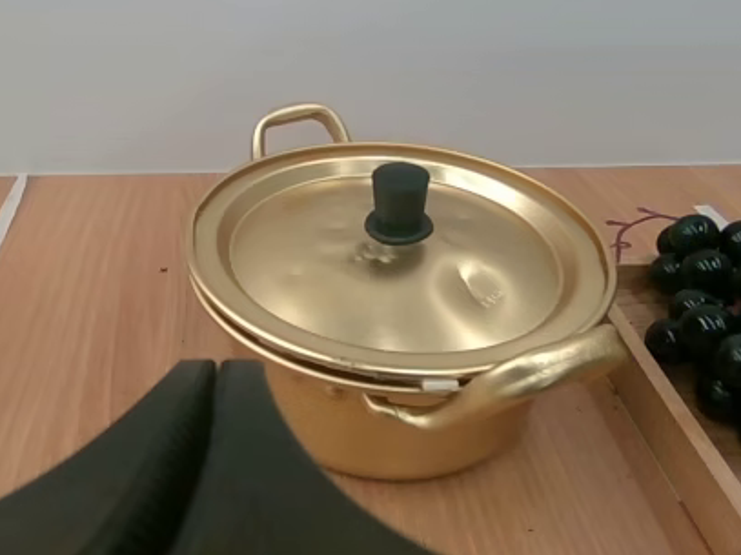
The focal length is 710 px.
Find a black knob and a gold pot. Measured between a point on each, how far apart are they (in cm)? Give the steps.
Black knob: at (397, 224), depth ≈ 27.8 cm
Gold pot: at (421, 288), depth ≈ 25.8 cm
Difference across the image ≈ 2.4 cm
Depth difference = 27.8 - 25.8 = 2.0 cm
Total distance = √(difference across the image² + depth difference²) = √(2.4² + 2.0²) = 3.1 cm
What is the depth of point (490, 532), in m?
0.255
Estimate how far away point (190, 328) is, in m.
0.353
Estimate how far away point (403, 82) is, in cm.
46.9
